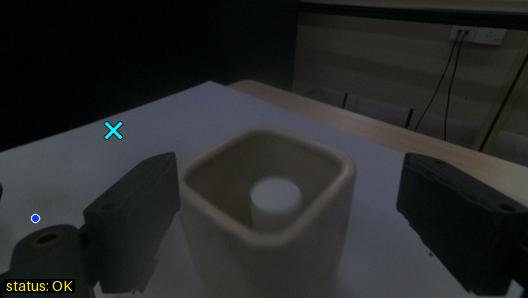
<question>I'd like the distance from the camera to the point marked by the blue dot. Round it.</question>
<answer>27 centimeters</answer>
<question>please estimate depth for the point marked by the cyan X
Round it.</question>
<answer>41 centimeters</answer>
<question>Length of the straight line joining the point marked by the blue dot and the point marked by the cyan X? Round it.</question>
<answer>17 centimeters</answer>
